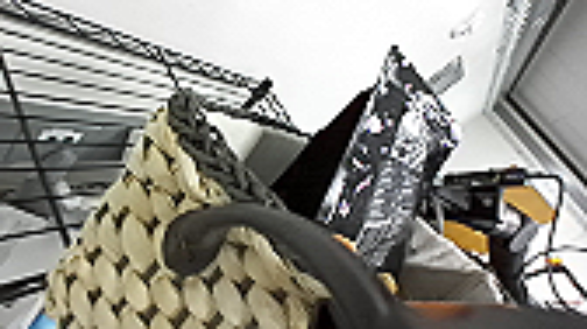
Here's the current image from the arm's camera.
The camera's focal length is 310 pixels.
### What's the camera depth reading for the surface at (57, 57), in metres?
The estimated depth of the surface at (57, 57) from the camera is 0.513 m.

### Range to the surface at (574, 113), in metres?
From the lens, the surface at (574, 113) is about 2.452 m away.

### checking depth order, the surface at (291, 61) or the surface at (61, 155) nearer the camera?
Out of the surface at (291, 61) and the surface at (61, 155), closest to the camera is the surface at (61, 155).

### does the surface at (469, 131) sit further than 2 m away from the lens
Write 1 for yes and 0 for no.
1

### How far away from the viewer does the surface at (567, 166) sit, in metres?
Judging by eye, the surface at (567, 166) is 2.933 m from the camera.

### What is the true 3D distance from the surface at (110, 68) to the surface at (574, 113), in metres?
Measured point to point, the surface at (110, 68) and the surface at (574, 113) are 3.202 m apart.

